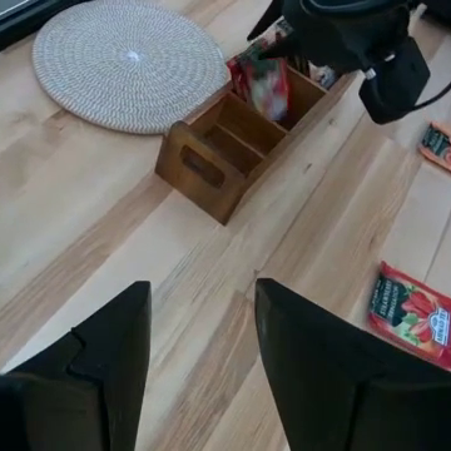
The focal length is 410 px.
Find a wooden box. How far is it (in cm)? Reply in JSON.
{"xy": [201, 169], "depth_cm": 31.7}
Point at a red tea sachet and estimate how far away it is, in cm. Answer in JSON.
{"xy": [446, 149], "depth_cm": 43.8}
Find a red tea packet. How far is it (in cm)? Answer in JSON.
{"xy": [415, 313], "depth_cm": 32.8}
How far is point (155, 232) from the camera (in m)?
0.328
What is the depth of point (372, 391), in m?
0.055
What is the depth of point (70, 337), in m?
0.073
